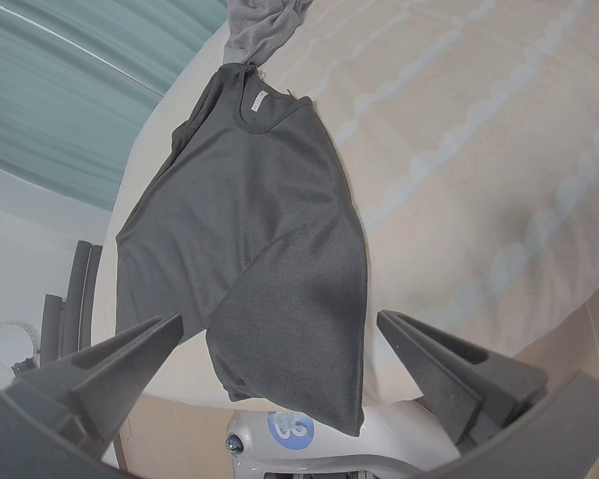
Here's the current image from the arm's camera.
> Tell me the distance from the camera to the point at (374, 36). Give it in centimeters. Format: JSON
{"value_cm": 16.8}
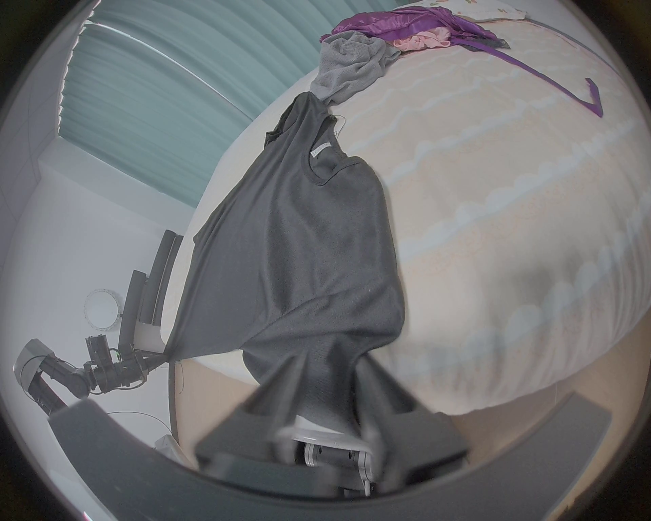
> Tell me the distance from the camera to the point at (334, 196). Give it in centimeters. Format: JSON
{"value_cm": 18.7}
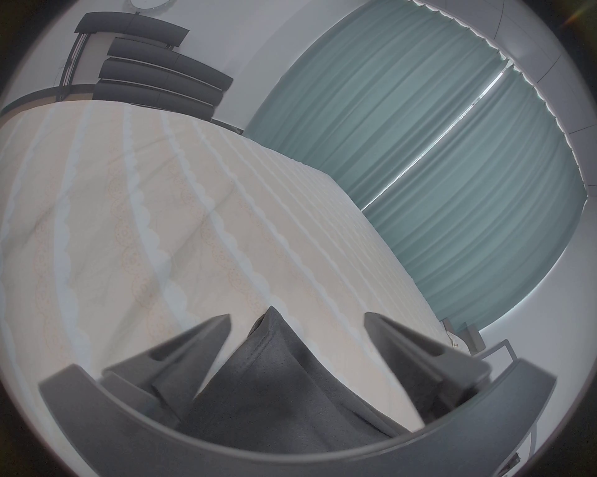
> Tell me the distance from the camera to the point at (257, 325). Give it in centimeters. Format: JSON
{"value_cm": 13.0}
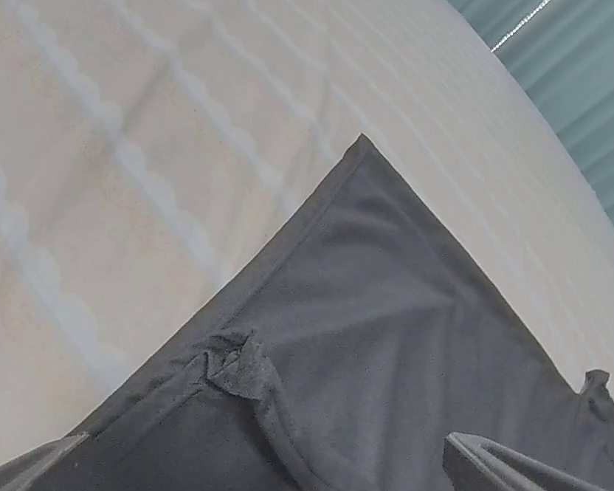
> Tell me the distance from the camera to the point at (222, 126). Give it in centimeters. Format: JSON
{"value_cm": 25.0}
